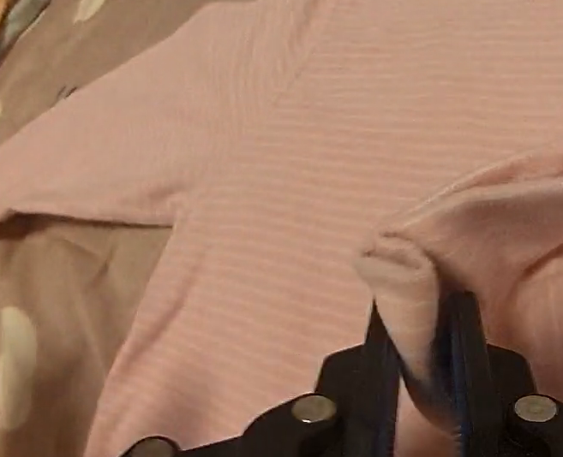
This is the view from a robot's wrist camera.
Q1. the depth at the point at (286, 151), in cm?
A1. 22.1

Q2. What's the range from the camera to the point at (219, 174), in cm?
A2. 24.0

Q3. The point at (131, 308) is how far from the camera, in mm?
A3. 238

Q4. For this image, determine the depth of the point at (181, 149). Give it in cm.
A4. 26.8

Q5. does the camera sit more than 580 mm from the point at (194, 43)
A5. No.

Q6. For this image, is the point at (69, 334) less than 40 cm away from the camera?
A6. Yes.

